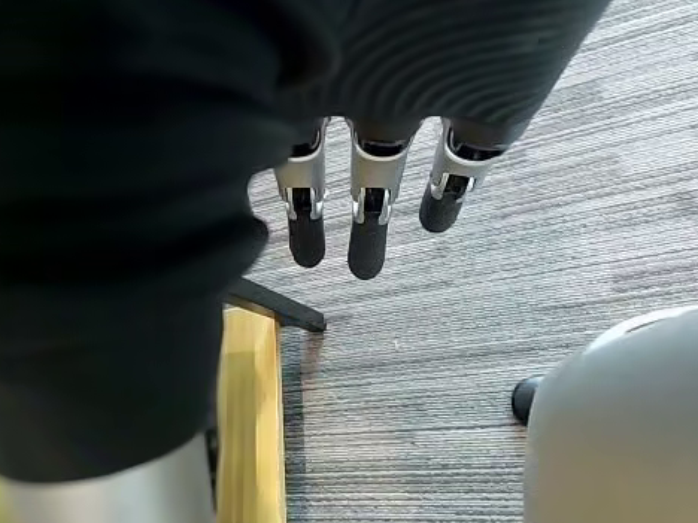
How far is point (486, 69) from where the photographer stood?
0.070 m

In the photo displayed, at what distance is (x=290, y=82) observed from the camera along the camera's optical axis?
0.189 ft

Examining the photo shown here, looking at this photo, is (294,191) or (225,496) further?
(225,496)

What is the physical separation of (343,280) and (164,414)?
55.6cm

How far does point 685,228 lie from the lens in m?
0.487

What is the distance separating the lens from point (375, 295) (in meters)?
0.593

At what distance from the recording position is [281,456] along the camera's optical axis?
0.498m

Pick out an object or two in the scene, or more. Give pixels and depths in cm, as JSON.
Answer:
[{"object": "grey striped carpet", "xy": [646, 125], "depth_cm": 52.7}]

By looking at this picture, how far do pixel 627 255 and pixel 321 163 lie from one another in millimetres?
491

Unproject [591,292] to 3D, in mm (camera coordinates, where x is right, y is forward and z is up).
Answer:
(268, 503, -35)

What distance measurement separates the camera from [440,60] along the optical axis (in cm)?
6.6

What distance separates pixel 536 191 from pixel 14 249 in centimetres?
57.7

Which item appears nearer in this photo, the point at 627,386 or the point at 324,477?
the point at 627,386

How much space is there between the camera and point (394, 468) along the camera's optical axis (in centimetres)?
52.9

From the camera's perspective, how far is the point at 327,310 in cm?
61.1

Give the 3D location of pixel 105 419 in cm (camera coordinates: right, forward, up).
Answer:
(-3.0, 5.4, -1.9)

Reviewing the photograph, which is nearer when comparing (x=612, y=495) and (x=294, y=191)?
(x=612, y=495)

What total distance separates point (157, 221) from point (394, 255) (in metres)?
0.554
